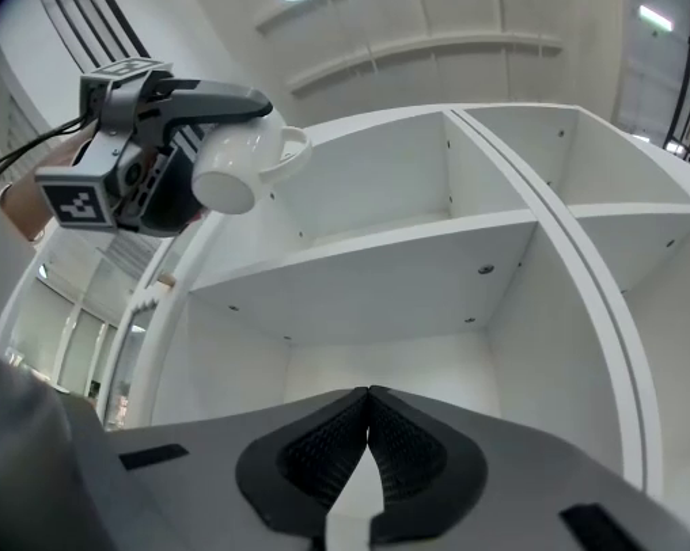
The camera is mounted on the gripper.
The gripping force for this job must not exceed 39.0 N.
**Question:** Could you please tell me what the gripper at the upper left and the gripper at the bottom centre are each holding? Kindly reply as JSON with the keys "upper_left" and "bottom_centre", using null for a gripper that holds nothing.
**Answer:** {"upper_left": "cup", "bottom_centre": null}

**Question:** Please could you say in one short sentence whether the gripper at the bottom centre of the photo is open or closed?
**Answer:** The gripper at the bottom centre is closed, with its fingertips together.

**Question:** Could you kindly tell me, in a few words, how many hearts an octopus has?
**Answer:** Three hearts

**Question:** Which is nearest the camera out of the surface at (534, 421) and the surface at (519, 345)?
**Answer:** The surface at (534, 421)

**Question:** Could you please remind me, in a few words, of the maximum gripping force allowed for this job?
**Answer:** 39.0 N

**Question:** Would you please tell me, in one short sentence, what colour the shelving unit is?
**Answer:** The shelving unit is white.

